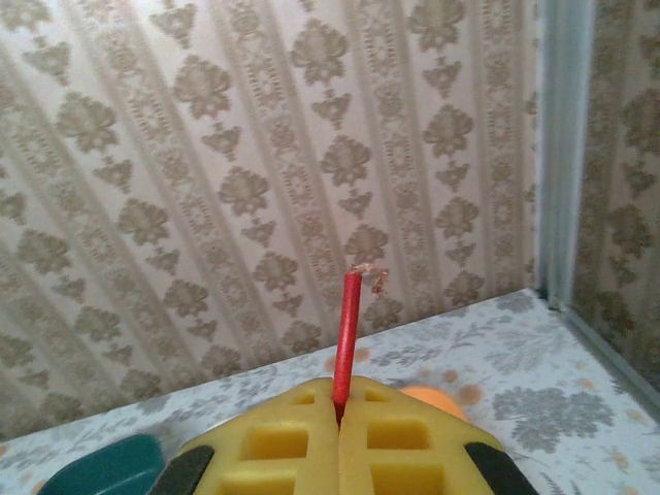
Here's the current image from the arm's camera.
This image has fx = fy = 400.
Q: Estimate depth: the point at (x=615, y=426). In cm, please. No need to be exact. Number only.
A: 45
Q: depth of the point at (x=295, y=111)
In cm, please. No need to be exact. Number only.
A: 49
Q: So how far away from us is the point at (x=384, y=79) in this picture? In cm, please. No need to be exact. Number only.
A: 49
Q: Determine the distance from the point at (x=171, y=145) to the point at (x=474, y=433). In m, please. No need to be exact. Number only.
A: 0.50
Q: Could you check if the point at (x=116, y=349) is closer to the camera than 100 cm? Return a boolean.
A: true
